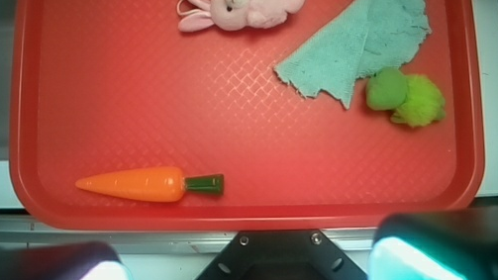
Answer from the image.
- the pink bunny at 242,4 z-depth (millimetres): 261
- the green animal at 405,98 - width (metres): 0.042
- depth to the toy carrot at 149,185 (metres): 0.263
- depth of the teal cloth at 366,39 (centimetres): 29.1
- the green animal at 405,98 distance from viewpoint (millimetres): 261
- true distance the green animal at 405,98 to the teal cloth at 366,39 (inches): 2.7
